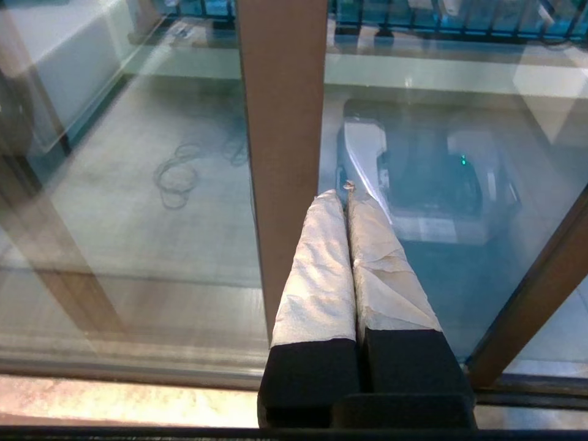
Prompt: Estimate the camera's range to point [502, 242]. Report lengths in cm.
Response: Around 69.7 centimetres

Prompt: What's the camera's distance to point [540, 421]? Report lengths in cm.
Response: Around 96.5 centimetres

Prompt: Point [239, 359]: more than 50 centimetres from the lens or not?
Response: Yes

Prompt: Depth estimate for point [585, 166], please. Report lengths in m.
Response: Around 0.564 metres

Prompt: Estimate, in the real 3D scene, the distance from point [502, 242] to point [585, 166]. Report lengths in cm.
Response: Around 18.6 centimetres

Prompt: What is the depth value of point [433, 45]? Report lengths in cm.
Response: Around 45.0 centimetres

